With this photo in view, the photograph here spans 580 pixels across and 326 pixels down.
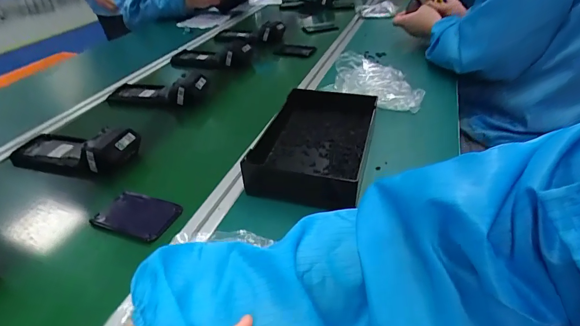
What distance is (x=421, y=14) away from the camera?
3.242ft

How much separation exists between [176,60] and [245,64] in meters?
0.223

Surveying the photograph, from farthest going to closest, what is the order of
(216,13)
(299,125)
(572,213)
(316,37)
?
(216,13) > (316,37) > (299,125) > (572,213)

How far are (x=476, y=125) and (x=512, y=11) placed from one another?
26.4 cm

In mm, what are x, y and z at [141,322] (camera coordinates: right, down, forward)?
(-100, 107, 244)

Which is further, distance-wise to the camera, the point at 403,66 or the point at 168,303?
the point at 403,66

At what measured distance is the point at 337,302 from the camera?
28.5cm

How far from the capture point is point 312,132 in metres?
0.632

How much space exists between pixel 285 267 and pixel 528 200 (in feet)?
0.531

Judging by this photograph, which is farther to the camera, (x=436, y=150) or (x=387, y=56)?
(x=387, y=56)

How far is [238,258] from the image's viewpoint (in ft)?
0.916

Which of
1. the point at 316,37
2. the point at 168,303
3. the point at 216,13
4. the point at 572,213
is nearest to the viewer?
the point at 572,213

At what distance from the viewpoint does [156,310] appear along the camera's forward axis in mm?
239

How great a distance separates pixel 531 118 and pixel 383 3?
25.14 inches

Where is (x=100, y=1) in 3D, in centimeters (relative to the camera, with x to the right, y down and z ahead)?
(-107.8, -91.9, 205.9)

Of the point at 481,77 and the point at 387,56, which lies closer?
the point at 481,77

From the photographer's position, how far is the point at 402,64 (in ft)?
3.355

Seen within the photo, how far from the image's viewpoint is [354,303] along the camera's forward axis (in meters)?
0.289

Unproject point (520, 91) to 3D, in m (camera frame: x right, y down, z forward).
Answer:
(0.488, -0.151, 0.768)

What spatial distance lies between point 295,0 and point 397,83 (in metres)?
1.004

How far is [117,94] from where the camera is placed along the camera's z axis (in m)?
0.811

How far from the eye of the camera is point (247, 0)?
1487 mm

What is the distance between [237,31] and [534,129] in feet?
2.885
